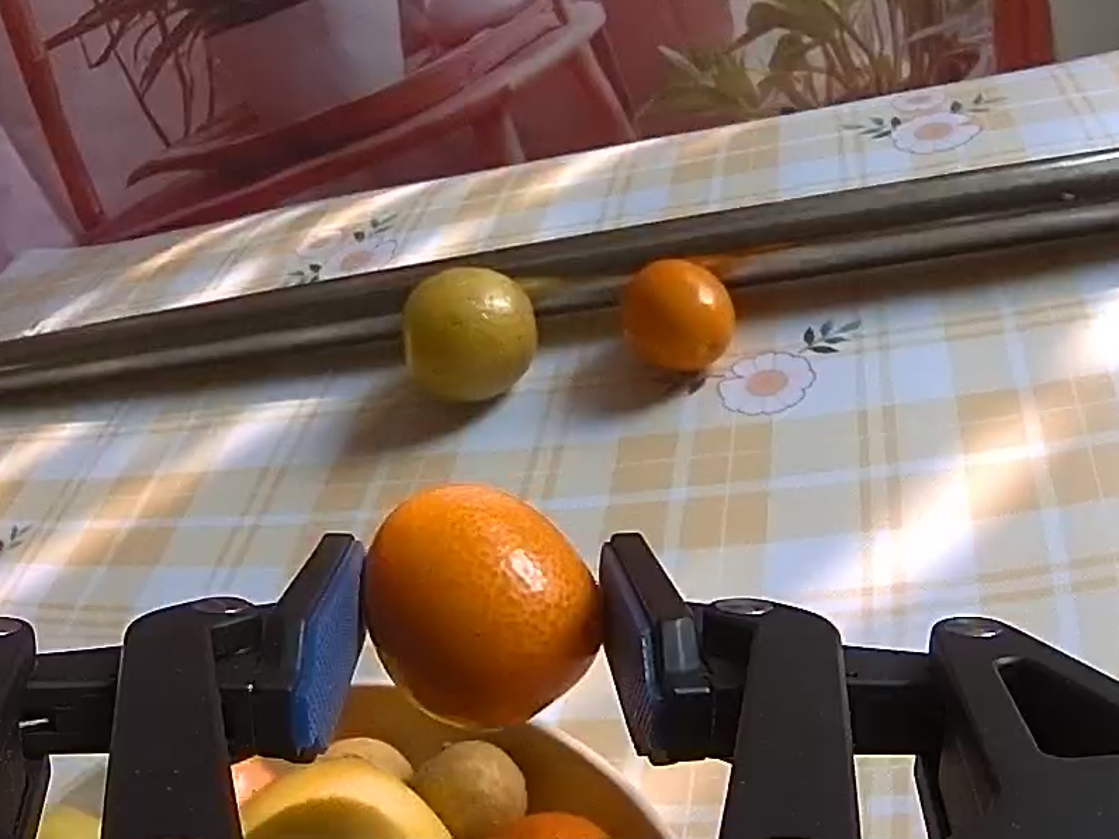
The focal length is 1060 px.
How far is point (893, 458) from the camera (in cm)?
28.3
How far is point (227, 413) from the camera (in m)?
0.43
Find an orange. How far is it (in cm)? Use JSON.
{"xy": [480, 603], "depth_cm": 12.8}
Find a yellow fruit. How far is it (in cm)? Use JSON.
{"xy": [464, 329], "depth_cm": 35.3}
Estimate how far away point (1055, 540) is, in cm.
23.8
